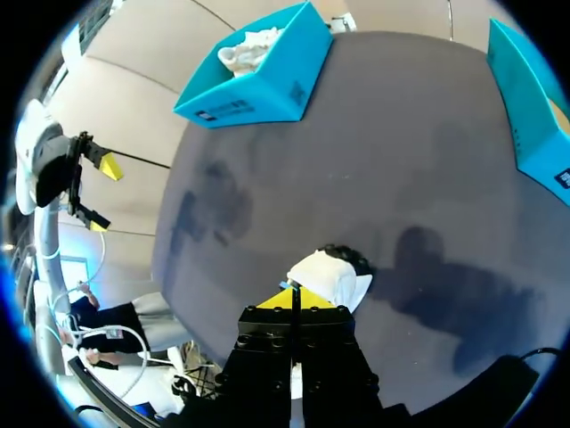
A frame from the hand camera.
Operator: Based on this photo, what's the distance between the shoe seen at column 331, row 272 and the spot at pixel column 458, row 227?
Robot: 189mm
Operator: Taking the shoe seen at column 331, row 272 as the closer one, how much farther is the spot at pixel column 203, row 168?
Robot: 305mm more distance.
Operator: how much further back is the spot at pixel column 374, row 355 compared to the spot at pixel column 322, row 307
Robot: by 123mm
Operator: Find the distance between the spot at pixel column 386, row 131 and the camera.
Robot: I'd estimate 246mm.
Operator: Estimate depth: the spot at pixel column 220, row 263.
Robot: 388mm or so.
